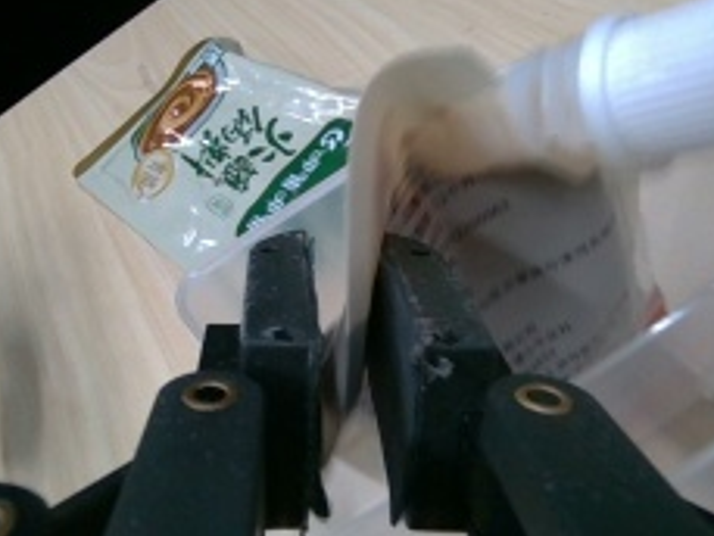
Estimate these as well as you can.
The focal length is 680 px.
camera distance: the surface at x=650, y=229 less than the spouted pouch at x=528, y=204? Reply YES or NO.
NO
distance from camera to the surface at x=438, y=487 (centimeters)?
Maybe 7.8 cm.
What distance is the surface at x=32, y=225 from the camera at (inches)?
I'd say 14.5 in.
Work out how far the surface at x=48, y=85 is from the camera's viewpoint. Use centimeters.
Roughly 45.1 cm from the viewpoint.
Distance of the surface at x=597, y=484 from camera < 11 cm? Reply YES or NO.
YES
